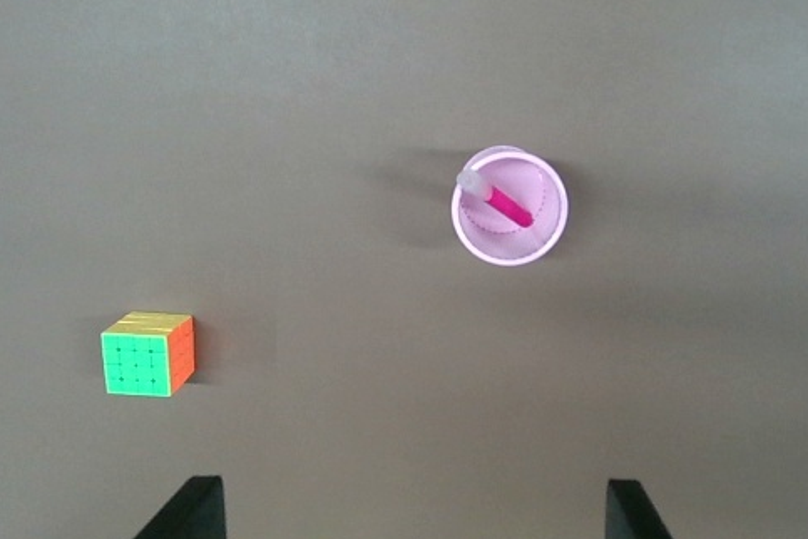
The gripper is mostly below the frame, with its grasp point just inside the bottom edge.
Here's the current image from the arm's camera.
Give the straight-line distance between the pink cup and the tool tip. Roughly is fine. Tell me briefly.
The pink cup sits 43 centimetres from the gripper's fingertips.
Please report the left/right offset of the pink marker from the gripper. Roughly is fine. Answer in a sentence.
Seen from the wrist camera, the pink marker is offset from the fingertips by 2 centimetres to the right.
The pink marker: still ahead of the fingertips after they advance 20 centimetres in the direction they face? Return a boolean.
True
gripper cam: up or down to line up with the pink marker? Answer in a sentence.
In the camera picture, the jaws need to travel toward the pink marker by going up.
